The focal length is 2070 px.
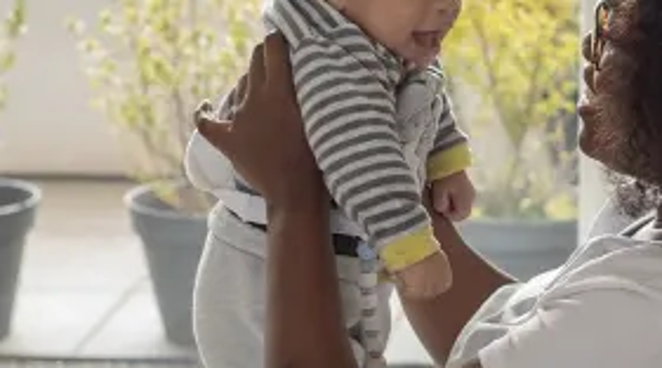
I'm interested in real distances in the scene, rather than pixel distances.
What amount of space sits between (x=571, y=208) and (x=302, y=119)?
1.59m

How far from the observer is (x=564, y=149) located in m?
3.32

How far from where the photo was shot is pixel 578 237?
324 cm

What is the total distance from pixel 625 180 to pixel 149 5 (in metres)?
1.90

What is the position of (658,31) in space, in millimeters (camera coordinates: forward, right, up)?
(1430, 227, 105)

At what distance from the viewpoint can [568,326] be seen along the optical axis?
1416 millimetres

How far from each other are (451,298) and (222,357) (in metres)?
0.23

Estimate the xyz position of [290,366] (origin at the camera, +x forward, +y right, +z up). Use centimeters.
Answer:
(159, -3, -14)

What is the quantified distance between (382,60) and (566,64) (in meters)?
1.43

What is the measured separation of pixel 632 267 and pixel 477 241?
1.90 m

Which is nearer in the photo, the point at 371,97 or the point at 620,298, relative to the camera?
the point at 620,298

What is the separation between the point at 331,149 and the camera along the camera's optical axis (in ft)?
5.75

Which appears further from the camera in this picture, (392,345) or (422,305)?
(392,345)

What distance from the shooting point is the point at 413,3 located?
6.08ft

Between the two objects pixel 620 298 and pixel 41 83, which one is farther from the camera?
pixel 41 83

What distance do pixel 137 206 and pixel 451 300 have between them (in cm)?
158

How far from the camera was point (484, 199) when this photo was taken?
3338 mm

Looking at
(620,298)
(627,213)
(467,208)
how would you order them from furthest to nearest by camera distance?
1. (467,208)
2. (627,213)
3. (620,298)

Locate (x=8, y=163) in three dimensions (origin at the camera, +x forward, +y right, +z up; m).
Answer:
(3.60, -0.56, 0.03)

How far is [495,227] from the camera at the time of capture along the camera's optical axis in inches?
131

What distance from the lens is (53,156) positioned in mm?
3604

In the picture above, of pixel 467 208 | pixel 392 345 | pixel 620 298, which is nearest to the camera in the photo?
pixel 620 298

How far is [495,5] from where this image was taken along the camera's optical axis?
329 cm
